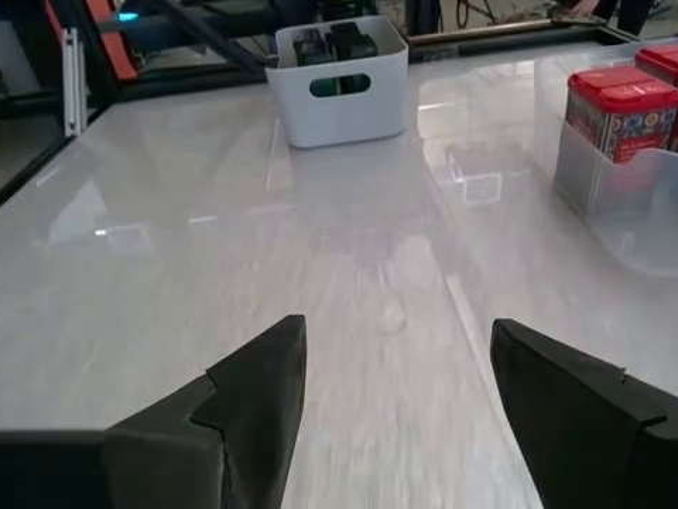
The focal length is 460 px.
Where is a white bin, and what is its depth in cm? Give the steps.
Pixel: (355, 118)
Edges: (273, 90), (406, 73)
Span in the image = √((406 - 273)² + (90 - 73)²) = 134 px
Real span ≈ 13.0 cm
Distance from the camera = focal length × real span / span in the image = 460 × 13.0 / 134 = 44.6 cm
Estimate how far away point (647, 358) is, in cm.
22.6
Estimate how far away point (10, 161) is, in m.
0.55
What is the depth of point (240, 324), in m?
0.27
